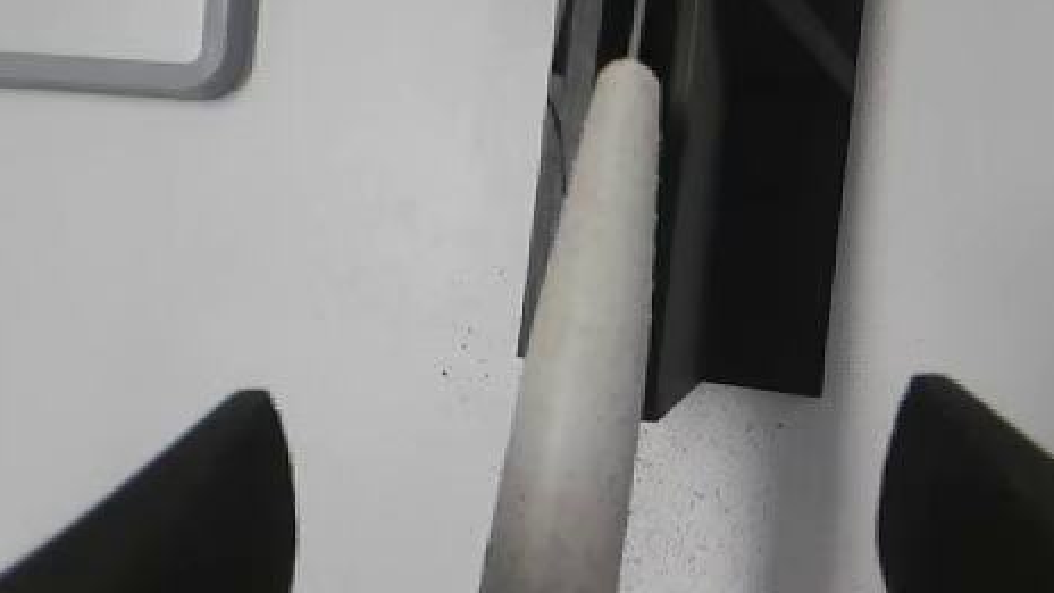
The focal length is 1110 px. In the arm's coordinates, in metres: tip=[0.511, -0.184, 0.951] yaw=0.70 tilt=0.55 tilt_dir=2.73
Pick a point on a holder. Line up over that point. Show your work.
Holder: at (757, 80)
Where the gripper would land: (644, 443)
Gap right in the picture ~ 0.004 m
Gap up in the picture ~ 0.073 m
Picture right, in the arm's axes = (cos(yaw), sin(yaw)) = (cos(0.70), sin(0.70)) = (0.765, 0.644)
Picture up, in the arm's axes = (-sin(yaw), cos(yaw)) = (-0.644, 0.765)
Move = gap right * picture right + gap up * picture up = 0.004 * (0.765, 0.644) + 0.073 * (-0.644, 0.765) = (-0.044, 0.058) m
New position = tip + move = (0.511, -0.184) + (-0.044, 0.058) = (0.467, -0.126) m
Length of the move = sqrt((-0.044)**2 + 0.058**2) = 0.073 m
Lined up before the move (within 0.02 m)? 0.073 >= 0.02, so no
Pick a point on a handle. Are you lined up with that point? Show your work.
Handle: at (564, 491)
Where the gripper would land: (644, 443)
Gap right in the picture ~ -0.010 m
Gap up in the picture ~ -0.006 m
Picture right, in the arm's axes = (cos(yaw), sin(yaw)) = (cos(0.70), sin(0.70)) = (0.765, 0.644)
Picture up, in the arm's axes = (-sin(yaw), cos(yaw)) = (-0.644, 0.765)
Move = gap right * picture right + gap up * picture up = -0.010 * (0.765, 0.644) + (-0.006) * (-0.644, 0.765) = (-0.004, -0.011) m
New position = tip + move = (0.511, -0.184) + (-0.004, -0.011) = (0.507, -0.195) m
Length of the move = sqrt((-0.004)**2 + (-0.011)**2) = 0.012 m
Lined up (within 0.02 m)? 0.012 < 0.02, so yes
